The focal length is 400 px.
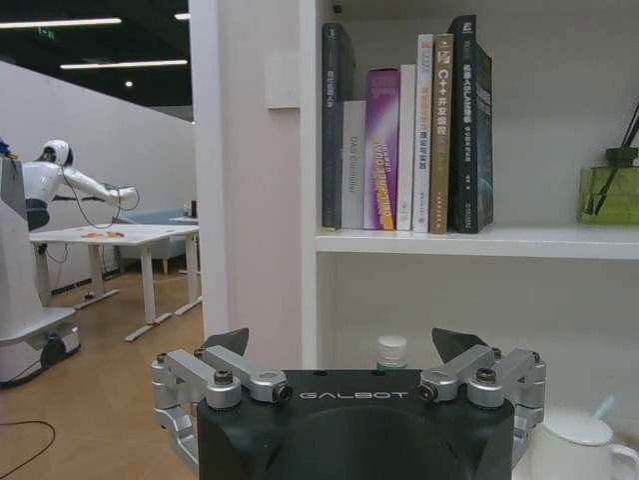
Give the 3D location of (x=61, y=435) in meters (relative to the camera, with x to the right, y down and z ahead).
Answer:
(-1.195, 0.878, 1.791)

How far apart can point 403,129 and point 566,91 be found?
0.320m

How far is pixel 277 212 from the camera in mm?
720

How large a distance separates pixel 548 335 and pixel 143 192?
5.235 m

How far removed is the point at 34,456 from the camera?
65.38 inches

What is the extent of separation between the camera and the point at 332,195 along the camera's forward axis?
512 mm

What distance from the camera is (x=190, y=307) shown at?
355.0 centimetres

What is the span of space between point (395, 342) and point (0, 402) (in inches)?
97.39

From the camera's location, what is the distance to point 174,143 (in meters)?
5.757

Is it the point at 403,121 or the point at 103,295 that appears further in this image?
the point at 103,295

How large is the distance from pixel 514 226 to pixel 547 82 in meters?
0.246

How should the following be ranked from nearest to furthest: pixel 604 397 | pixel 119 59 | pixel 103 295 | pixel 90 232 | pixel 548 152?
pixel 548 152, pixel 604 397, pixel 90 232, pixel 103 295, pixel 119 59

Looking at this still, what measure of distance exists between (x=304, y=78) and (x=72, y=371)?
2633 millimetres

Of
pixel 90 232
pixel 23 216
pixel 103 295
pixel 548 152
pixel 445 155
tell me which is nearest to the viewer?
pixel 445 155

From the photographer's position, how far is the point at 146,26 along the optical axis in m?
5.658

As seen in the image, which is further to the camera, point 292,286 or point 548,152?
point 292,286

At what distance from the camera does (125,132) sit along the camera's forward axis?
4.793m

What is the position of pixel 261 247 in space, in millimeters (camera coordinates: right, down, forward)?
(-112, 5, 736)

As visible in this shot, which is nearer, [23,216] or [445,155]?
[445,155]

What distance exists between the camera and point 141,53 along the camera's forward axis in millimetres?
5801

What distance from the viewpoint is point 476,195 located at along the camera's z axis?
1.570 ft

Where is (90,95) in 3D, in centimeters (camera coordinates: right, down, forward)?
(-250.0, -161.8, 421.9)

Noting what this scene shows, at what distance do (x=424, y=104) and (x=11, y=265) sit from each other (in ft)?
8.273
